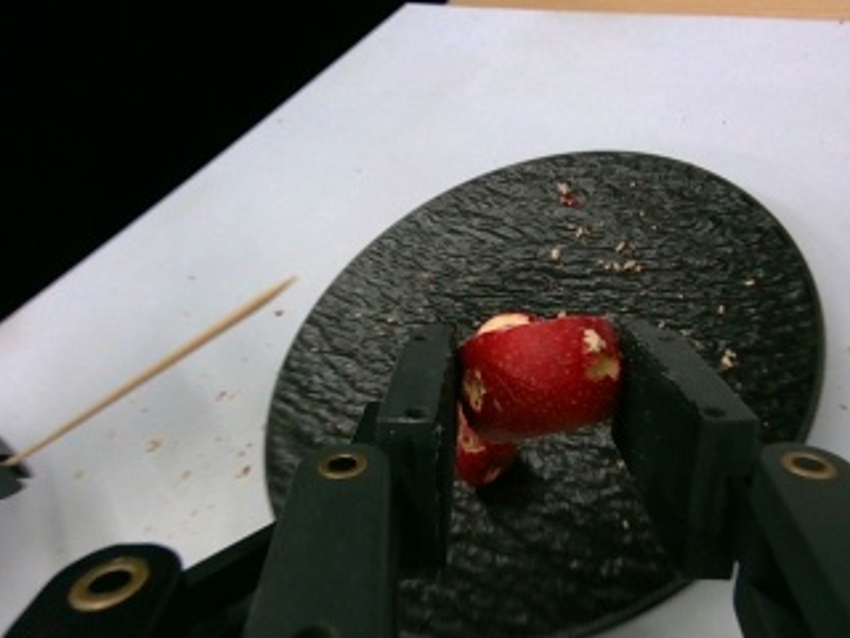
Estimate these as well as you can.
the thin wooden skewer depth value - 34 centimeters.
